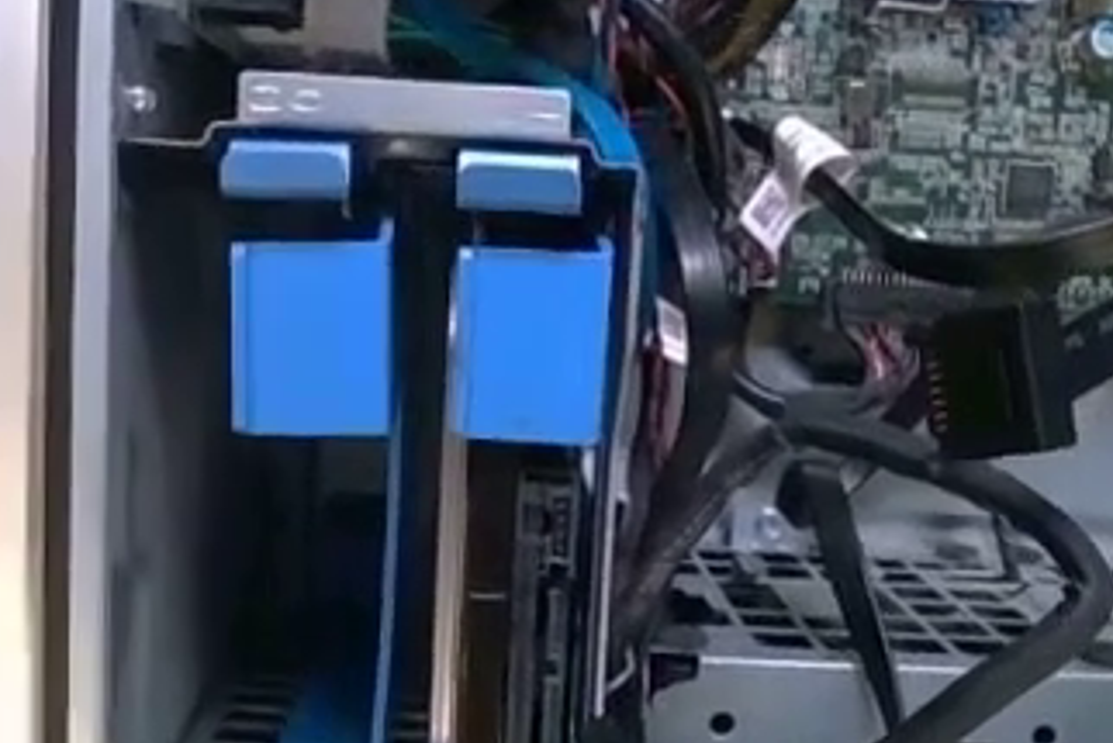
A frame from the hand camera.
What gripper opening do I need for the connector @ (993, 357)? roughly 13 millimetres
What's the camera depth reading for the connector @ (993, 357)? roughly 125 millimetres
